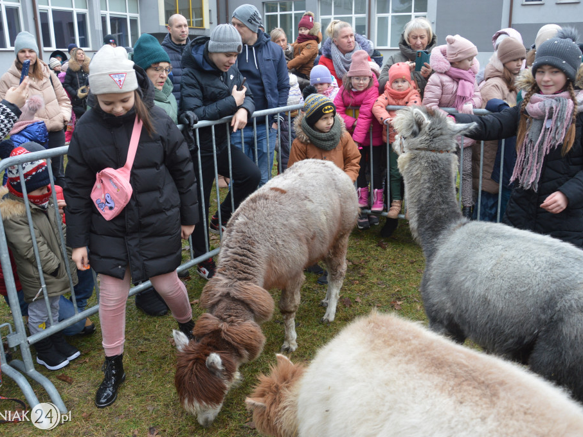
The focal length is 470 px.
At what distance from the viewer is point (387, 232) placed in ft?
21.1

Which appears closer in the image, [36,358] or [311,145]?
[36,358]

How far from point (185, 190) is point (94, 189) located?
0.64 m

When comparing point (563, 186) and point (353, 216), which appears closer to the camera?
point (563, 186)

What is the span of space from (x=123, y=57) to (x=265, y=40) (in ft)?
10.2

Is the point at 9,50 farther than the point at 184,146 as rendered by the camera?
Yes

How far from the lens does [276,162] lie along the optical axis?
8.95 meters

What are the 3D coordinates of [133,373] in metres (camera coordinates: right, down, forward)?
(-1.28, 1.25, 3.78)

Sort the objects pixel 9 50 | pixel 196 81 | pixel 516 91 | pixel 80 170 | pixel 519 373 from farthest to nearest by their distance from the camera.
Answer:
pixel 9 50
pixel 516 91
pixel 196 81
pixel 80 170
pixel 519 373

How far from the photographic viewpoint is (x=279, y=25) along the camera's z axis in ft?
91.1

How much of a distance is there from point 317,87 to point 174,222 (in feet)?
13.5

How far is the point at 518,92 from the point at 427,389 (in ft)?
16.2

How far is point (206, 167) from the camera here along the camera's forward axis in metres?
4.92

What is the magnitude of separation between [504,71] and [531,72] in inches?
103

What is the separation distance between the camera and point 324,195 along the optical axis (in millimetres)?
4090

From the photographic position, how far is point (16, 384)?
3.63 metres

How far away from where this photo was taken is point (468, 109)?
16.9 feet

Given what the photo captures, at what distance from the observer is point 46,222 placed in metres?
3.68

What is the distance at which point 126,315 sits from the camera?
473cm

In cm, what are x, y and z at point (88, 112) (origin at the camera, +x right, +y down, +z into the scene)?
(-139, -72, 320)

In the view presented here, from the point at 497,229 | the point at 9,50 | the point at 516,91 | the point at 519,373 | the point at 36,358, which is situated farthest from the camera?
the point at 9,50

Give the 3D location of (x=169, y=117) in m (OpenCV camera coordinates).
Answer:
(-0.91, -0.75, 3.50)

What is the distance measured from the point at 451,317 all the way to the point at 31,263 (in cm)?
304
